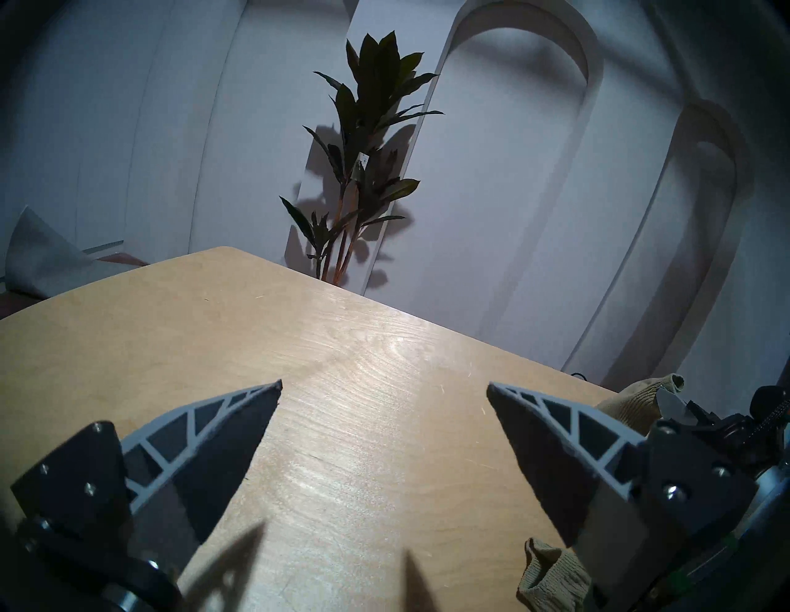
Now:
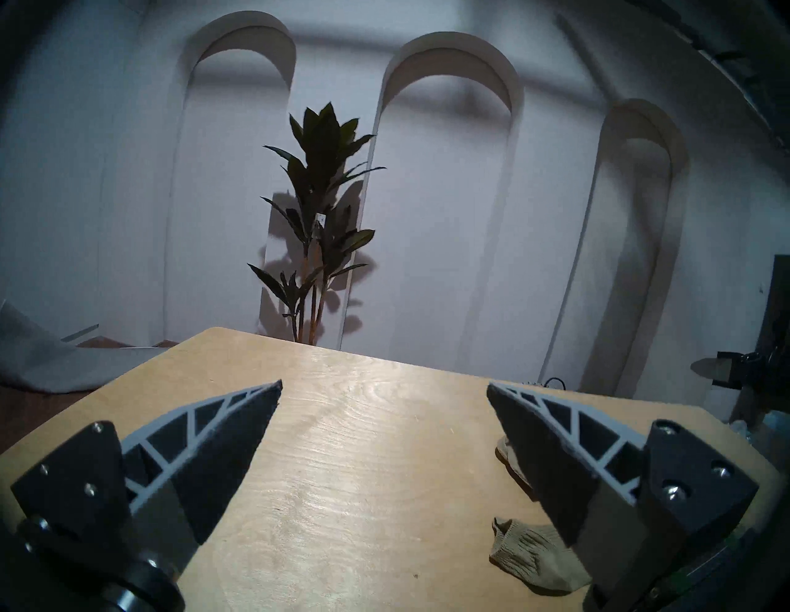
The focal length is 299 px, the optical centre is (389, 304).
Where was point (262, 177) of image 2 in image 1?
[307, 107]
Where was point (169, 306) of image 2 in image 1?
[196, 231]
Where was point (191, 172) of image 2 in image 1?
[236, 95]
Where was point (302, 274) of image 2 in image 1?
[334, 216]
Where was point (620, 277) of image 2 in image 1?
[666, 283]
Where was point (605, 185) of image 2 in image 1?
[670, 181]
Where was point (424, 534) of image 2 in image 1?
[438, 549]
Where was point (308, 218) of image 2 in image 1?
[350, 158]
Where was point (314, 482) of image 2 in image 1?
[302, 449]
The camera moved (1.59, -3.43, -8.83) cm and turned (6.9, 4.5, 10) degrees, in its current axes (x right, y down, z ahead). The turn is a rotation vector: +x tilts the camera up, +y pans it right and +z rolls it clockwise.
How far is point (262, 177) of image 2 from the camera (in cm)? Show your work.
Match in image 1: (307, 107)
Lens distortion: too large to triangulate
Estimated depth ≈ 175.4 cm
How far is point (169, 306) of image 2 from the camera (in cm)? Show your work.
Match in image 1: (196, 231)
Lens distortion: too large to triangulate
Estimated depth ≈ 193.5 cm
